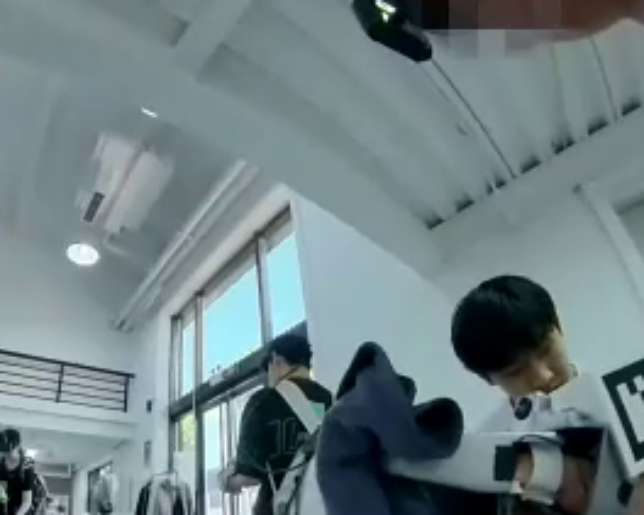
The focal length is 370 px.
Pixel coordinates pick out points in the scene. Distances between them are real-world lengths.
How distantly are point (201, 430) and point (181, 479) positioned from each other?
0.771m

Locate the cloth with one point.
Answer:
(384, 477)

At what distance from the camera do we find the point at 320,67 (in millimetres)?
1726

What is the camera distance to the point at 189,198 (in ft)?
18.562

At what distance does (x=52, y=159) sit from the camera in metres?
5.090

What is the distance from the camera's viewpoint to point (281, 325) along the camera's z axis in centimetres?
432.6

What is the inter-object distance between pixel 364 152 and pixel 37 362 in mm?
6438

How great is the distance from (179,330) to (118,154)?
3.298 m

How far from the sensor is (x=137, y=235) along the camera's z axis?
5918mm

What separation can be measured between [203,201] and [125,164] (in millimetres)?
1191

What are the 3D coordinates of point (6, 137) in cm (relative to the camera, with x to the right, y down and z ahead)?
(-457.6, -223.3, 460.4)

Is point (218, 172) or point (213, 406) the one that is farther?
point (218, 172)

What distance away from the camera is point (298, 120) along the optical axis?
74.40 inches

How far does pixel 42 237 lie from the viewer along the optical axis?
6.155 meters

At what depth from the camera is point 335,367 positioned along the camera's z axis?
3.025 meters

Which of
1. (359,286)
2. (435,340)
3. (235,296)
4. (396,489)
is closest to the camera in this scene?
(396,489)

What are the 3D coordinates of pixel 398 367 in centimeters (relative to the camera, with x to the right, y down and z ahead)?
(57.6, 76.7, 261.2)

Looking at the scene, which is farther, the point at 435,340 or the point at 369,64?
the point at 435,340
